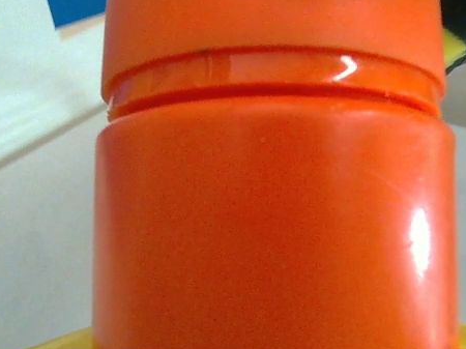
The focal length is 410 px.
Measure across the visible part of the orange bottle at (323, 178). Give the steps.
Physical span ≈ 5.0 cm
Edge pixels: (97, 178), (453, 178)
Span in pixels = 453 − 97 = 356 px
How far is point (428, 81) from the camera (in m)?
0.057
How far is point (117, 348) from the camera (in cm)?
5.4
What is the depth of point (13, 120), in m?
0.521
